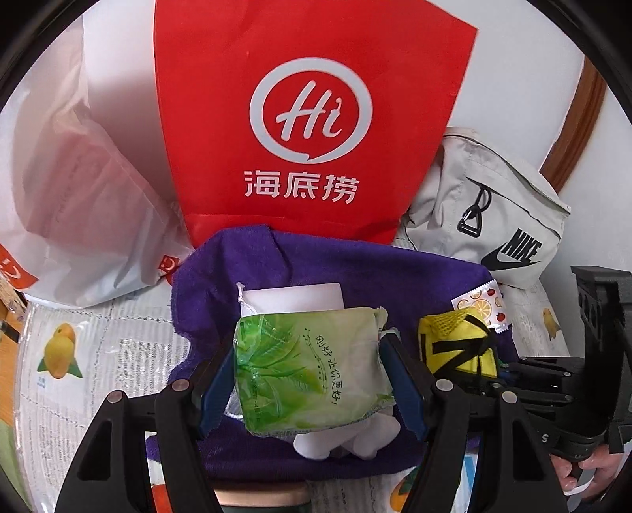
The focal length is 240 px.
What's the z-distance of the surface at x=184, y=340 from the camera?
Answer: 19.1 cm
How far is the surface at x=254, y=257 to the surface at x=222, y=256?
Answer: 2.9 cm
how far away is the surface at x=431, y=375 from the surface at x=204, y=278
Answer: 17.4 cm
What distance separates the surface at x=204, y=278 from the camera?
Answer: 18.5 cm
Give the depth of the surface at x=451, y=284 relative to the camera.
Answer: 26.4 cm
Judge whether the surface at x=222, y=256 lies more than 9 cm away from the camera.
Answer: yep
